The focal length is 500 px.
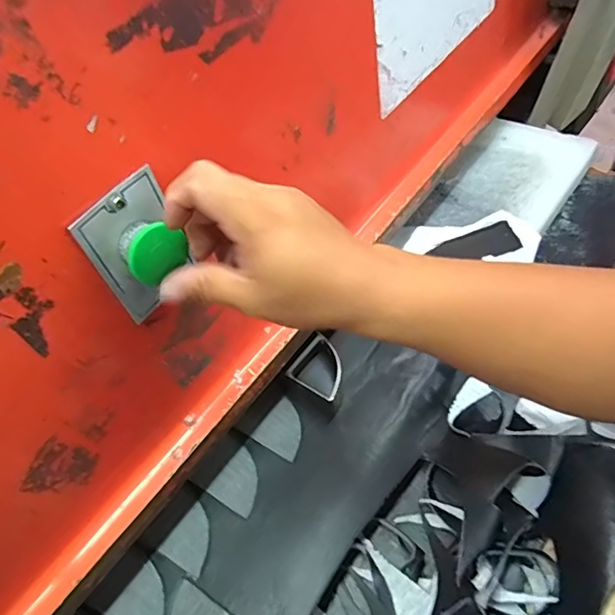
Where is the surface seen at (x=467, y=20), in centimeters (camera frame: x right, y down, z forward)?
(17.5, -31.4, 54.2)

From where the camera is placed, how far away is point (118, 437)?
367 millimetres

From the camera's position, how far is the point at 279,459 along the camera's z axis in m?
0.467

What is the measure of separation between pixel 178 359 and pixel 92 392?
7.6 centimetres

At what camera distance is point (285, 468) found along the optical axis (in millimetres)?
462

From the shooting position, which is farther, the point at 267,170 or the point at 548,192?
the point at 548,192

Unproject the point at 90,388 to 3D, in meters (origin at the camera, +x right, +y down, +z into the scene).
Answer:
(-0.144, 0.054, 0.329)

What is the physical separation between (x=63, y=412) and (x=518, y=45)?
70.9 cm

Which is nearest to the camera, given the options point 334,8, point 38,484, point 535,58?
point 38,484

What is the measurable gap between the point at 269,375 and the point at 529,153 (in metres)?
0.483

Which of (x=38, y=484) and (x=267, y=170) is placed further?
(x=267, y=170)

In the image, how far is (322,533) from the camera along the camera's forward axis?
0.425 meters

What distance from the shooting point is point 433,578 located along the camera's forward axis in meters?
0.398

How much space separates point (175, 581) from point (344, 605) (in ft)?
0.469

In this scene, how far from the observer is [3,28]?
210mm

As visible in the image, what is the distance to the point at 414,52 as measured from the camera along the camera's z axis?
1.580ft

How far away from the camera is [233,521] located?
44.0 cm

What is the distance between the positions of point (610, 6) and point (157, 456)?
2.693 feet

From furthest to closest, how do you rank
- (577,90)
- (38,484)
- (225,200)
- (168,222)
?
(577,90) > (38,484) > (168,222) > (225,200)

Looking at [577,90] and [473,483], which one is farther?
[577,90]

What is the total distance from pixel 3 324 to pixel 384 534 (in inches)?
13.82

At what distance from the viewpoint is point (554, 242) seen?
62.4 centimetres

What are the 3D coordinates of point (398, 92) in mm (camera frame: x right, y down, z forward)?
(88, -209, 482)
